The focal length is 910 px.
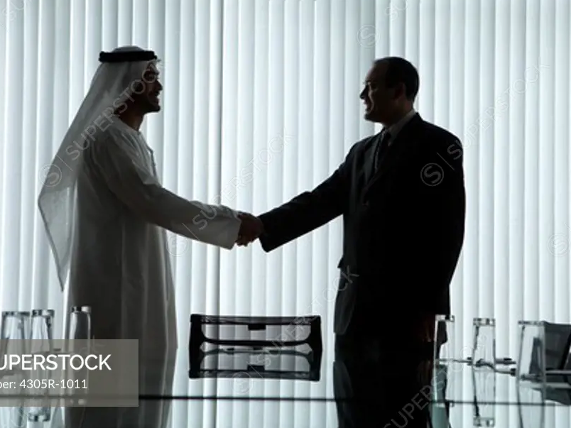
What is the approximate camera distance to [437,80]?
4677 millimetres

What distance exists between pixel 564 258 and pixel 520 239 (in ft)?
0.87

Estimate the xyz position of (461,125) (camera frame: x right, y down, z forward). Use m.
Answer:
(0.90, -0.45, 4.65)

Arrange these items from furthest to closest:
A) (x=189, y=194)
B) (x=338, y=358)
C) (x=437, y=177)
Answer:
(x=189, y=194) → (x=437, y=177) → (x=338, y=358)

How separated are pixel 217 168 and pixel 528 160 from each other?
1617 millimetres

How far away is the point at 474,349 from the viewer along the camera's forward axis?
2.08 m

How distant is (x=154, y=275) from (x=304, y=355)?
65 cm

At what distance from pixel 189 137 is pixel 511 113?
1671 mm

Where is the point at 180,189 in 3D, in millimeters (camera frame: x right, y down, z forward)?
(-526, -125, 4563)

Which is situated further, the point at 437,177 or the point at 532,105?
the point at 532,105

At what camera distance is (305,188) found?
460 cm

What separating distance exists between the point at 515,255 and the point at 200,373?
2.83 m

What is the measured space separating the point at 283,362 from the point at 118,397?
1044mm

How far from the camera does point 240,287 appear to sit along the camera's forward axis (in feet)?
15.1

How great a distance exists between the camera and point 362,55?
466cm

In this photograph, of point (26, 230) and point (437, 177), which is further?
point (26, 230)

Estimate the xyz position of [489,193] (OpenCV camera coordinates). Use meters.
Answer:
(1.06, -0.11, 4.69)

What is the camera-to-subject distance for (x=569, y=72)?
15.6ft

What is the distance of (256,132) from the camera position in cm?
461

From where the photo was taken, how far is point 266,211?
4587mm

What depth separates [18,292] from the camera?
460cm

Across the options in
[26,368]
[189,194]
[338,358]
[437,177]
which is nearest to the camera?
[26,368]

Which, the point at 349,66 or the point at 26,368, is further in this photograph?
the point at 349,66
